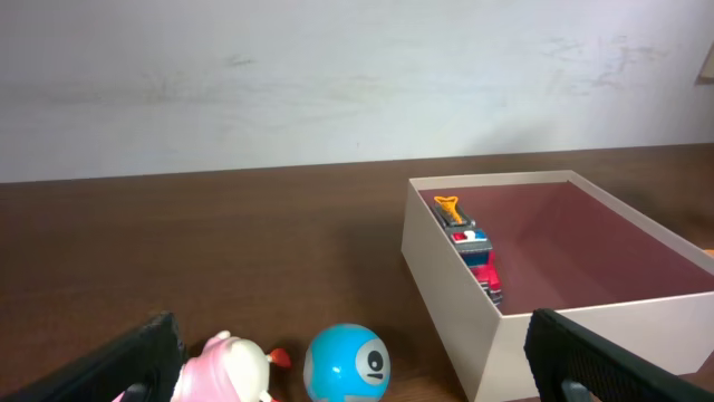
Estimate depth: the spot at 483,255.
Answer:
31.8 centimetres
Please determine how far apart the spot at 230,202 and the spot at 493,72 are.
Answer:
48.2 centimetres
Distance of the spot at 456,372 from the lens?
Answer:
28.2 centimetres
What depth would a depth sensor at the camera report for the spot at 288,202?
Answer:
51.2 centimetres
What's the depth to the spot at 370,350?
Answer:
23.2 centimetres
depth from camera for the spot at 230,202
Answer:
50.7 centimetres
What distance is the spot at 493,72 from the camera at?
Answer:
61.9 centimetres
